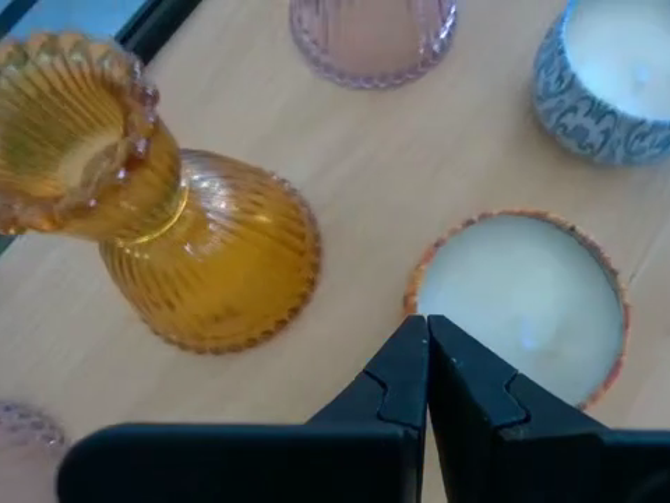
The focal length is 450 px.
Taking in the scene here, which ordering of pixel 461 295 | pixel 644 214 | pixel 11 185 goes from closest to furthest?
pixel 11 185 < pixel 461 295 < pixel 644 214

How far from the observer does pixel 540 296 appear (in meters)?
0.120

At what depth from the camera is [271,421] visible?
151 mm

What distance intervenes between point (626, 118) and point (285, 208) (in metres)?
0.109

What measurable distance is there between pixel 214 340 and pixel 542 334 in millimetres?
100

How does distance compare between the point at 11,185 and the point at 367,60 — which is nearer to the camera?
the point at 11,185

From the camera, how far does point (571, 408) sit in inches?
2.36

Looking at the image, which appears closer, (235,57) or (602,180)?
(602,180)

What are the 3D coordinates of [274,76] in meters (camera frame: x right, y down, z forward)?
(-0.024, -0.070, 0.185)

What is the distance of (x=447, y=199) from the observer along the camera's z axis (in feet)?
0.535

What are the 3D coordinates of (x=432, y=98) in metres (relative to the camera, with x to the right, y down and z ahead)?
(0.038, -0.060, 0.175)

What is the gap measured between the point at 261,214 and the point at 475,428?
94 mm

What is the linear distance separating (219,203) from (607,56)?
0.132 metres

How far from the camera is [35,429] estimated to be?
156mm

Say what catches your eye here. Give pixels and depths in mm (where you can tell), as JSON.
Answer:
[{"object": "ribbed pinkish glass holder", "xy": [373, 28]}, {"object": "orange patterned round holder", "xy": [524, 302], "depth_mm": 120}]

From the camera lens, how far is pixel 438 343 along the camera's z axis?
0.086 metres

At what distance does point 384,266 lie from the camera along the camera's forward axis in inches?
6.27

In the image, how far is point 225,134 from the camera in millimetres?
180
